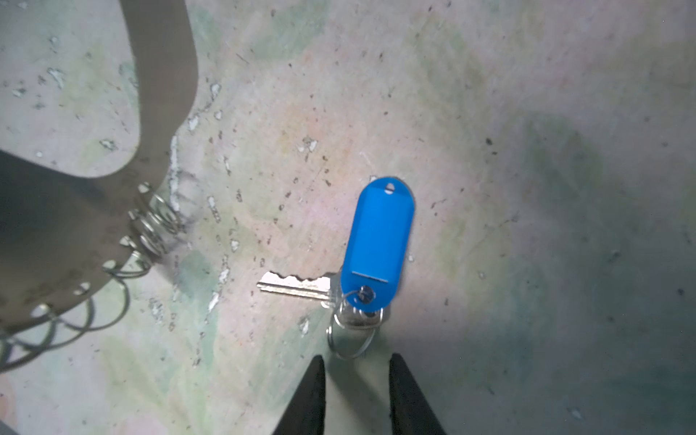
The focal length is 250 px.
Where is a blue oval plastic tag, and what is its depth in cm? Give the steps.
Position in the image: (378, 242)
Edge pixels: (349, 237), (405, 251)
Size in pixels = √((405 - 349)² + (251 - 237)²) = 58 px
Real size ≈ 2.2 cm
Distance from the camera = focal length · real size / size in pixels = 250 · 2.2 / 58 = 9.5 cm
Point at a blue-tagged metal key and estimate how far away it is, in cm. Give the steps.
Position in the image: (359, 290)
Edge pixels: (322, 304), (413, 198)
Size in pixels = √((413 - 322)² + (304 - 198)²) = 140 px
Real size ≈ 5.4 cm
Distance from the camera = focal length · real size / size in pixels = 250 · 5.4 / 140 = 9.6 cm
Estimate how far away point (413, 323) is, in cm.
9.8
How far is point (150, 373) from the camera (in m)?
0.11
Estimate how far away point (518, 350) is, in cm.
9.4
